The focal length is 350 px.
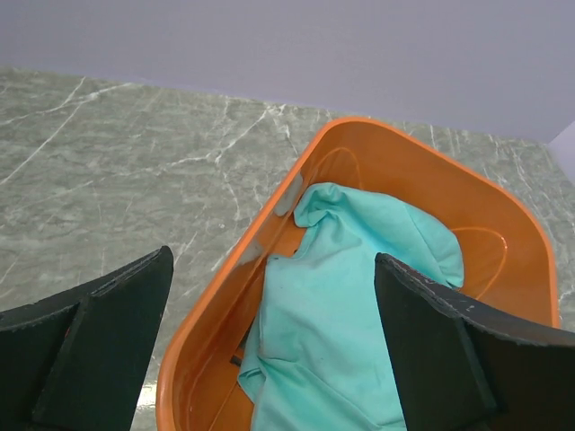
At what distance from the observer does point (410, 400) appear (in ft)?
0.349

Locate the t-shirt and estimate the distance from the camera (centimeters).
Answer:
[346,305], 36.7 centimeters

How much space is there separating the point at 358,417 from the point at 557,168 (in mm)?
797

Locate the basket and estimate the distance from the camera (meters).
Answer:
(216, 296), 0.247 meters

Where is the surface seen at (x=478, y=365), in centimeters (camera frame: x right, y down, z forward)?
(3.8, 2.9, 6.9)

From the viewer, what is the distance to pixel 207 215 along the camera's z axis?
1.545ft

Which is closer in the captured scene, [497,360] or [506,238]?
[497,360]

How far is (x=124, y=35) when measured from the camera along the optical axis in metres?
0.516

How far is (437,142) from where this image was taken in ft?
2.351

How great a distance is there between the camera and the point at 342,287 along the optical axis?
384 mm

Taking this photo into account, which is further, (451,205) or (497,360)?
(451,205)

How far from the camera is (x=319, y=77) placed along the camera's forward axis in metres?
0.620

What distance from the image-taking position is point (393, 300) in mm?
122

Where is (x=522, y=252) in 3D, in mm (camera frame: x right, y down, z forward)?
(260, 38, 383)

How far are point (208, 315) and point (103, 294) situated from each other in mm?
173

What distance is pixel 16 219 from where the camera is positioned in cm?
39.9

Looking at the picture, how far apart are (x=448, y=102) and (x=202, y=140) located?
0.500 metres

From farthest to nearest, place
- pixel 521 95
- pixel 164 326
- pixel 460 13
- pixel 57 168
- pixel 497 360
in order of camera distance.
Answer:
pixel 521 95
pixel 460 13
pixel 57 168
pixel 164 326
pixel 497 360

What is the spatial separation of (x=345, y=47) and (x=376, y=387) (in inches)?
20.09
